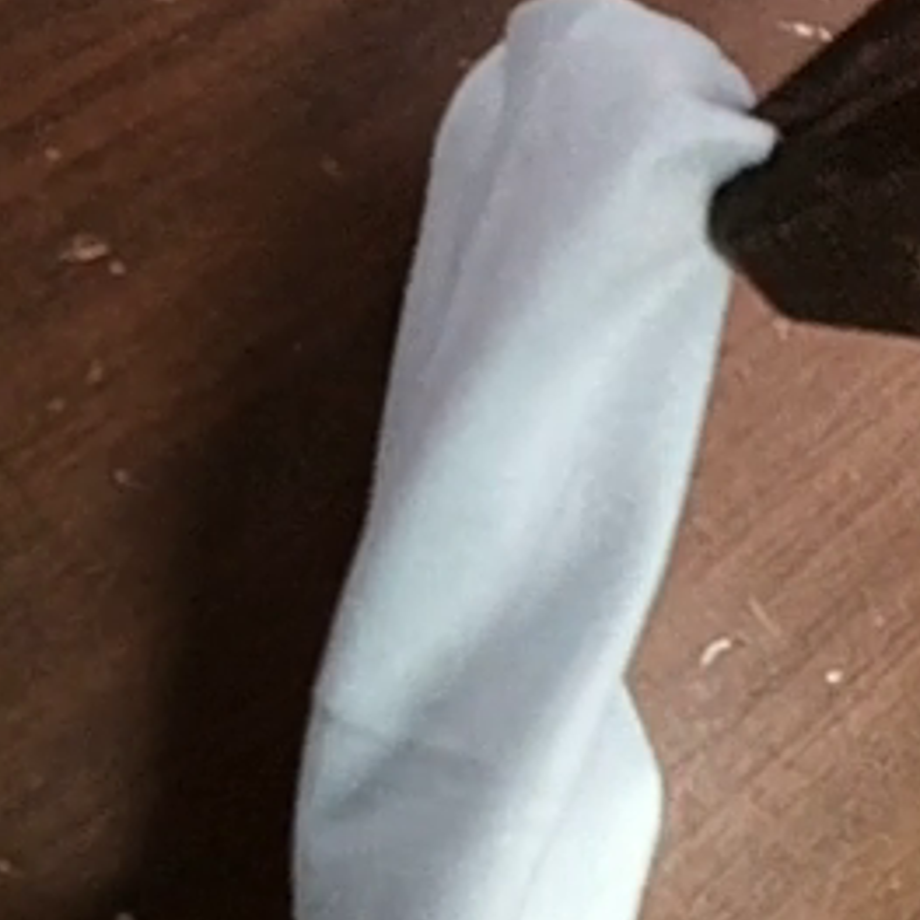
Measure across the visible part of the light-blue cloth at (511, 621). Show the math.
Actual span ≈ 2.5 cm
Opposite edges: (342, 587), (634, 646)
Apparent span = √((634 - 342)² + (646 - 587)²) = 298 px
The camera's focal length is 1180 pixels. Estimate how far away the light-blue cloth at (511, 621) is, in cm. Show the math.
Distance = focal length × actual span / apparent span = 1180 × 2.5 / 298 = 9.9 cm
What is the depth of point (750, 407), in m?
0.158
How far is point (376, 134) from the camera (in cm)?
13.8
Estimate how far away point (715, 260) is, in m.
0.090
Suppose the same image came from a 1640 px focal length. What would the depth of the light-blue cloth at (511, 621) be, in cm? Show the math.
Distance = focal length × actual span / apparent span = 1640 × 2.5 / 298 = 13.8 cm
